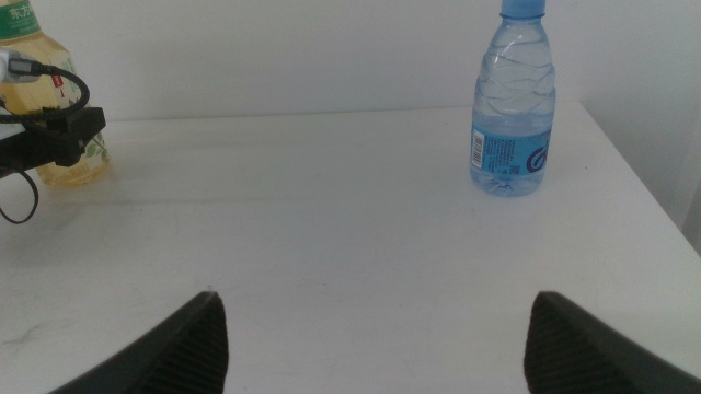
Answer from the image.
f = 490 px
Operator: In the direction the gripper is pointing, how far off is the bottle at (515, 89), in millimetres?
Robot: 299 millimetres
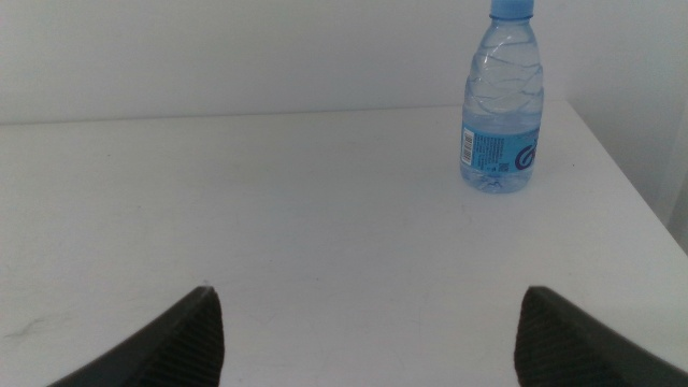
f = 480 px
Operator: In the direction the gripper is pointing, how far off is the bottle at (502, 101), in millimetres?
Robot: 301 millimetres
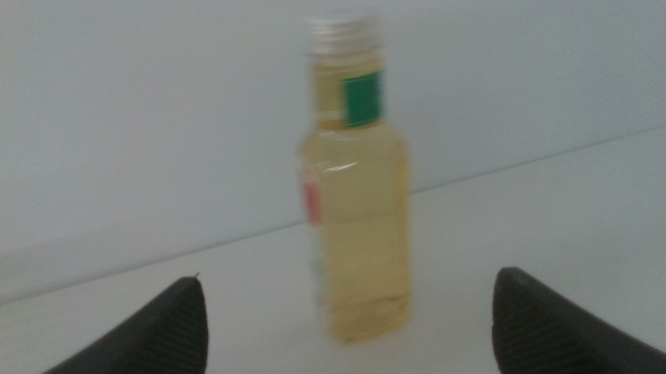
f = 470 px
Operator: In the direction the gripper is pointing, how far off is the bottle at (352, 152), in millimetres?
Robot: 140 millimetres
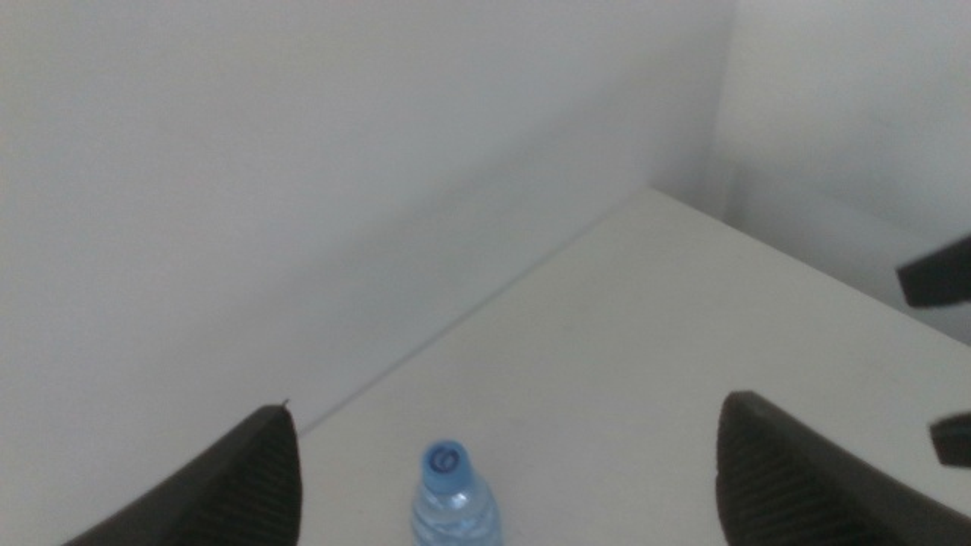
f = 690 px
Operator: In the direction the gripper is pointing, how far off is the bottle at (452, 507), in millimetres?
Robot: 258 millimetres
